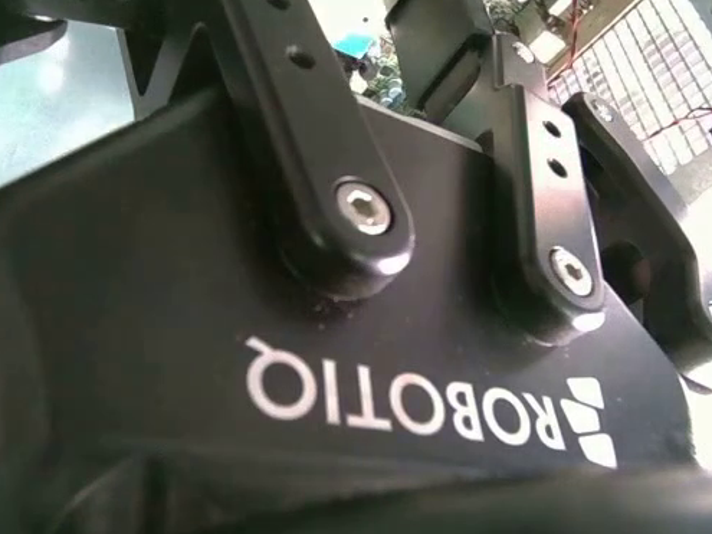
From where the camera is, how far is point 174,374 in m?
0.061

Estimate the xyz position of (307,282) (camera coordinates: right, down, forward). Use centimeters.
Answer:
(-0.6, 0.2, 7.4)

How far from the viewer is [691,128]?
0.709 feet

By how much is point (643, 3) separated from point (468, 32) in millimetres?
161

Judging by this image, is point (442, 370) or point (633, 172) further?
point (633, 172)

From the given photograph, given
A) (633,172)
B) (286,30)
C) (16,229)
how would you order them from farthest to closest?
(633,172)
(286,30)
(16,229)

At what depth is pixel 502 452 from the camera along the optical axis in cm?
7.5

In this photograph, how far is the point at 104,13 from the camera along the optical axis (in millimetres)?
116

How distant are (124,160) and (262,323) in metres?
0.028

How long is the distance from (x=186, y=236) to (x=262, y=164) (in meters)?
0.015

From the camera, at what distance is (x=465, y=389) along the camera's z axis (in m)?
0.078

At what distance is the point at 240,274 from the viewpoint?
7.1 cm

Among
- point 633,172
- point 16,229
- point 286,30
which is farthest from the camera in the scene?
point 633,172

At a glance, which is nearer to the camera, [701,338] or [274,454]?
[274,454]

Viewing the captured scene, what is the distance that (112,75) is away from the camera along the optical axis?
0.275m

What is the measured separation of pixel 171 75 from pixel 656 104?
0.670 ft

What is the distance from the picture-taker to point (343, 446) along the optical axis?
66 millimetres

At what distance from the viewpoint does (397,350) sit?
76mm

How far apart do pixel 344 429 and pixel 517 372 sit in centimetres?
3.0

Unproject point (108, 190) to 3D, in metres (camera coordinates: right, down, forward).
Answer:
(-0.030, -0.009, 0.069)

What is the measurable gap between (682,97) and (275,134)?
0.210 meters

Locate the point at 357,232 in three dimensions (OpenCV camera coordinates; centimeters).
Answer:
(0.0, -0.4, 7.2)
